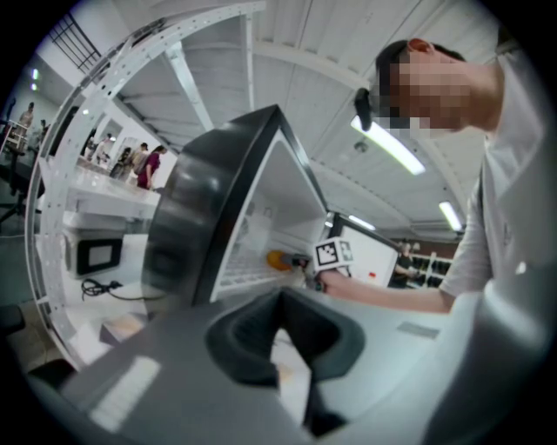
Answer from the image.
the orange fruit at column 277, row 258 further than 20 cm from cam Yes
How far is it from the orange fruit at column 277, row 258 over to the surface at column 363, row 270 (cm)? 36.0 cm
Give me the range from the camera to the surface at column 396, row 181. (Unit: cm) 209.6 cm
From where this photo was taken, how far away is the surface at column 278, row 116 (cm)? 13.7 cm
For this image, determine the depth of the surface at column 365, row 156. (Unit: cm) 195.5 cm
